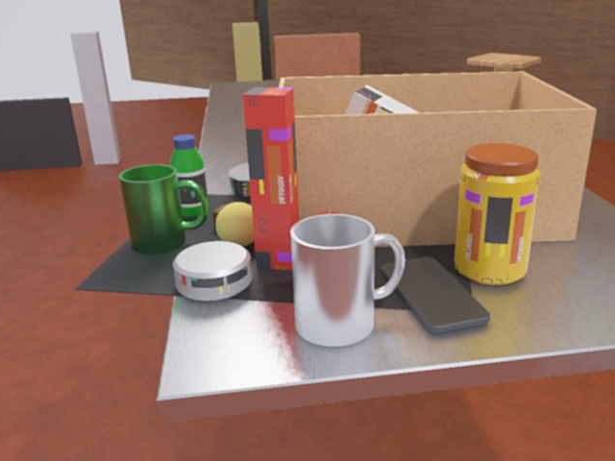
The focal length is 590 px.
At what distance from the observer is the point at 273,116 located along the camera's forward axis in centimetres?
63.3

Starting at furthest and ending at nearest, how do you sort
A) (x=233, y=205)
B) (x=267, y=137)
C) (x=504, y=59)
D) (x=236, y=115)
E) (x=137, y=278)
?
(x=236, y=115), (x=504, y=59), (x=233, y=205), (x=137, y=278), (x=267, y=137)

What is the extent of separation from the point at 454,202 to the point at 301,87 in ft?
1.09

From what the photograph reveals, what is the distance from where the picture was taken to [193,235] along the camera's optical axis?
80.8cm

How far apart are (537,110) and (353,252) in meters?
0.32

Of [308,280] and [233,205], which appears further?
[233,205]

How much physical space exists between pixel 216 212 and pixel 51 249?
6.101ft

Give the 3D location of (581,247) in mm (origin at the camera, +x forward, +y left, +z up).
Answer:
(737, -346, -21)

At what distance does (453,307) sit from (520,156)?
175 millimetres

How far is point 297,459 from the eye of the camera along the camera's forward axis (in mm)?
1358

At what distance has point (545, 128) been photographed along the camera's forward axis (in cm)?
69.3

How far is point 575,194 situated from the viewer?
0.73 m

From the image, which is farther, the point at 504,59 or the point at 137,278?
the point at 504,59

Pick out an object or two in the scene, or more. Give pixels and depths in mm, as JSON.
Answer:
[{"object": "can", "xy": [212, 271], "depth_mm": 638}, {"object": "box", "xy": [272, 173], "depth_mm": 660}, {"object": "phone", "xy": [436, 296], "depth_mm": 625}, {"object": "jar", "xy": [496, 212], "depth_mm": 617}]

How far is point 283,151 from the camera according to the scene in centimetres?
64.6

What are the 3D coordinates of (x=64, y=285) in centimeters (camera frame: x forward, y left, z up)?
(215.1, 86.1, -19.6)

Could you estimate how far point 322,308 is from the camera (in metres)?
0.55

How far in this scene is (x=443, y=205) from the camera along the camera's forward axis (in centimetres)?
73.3
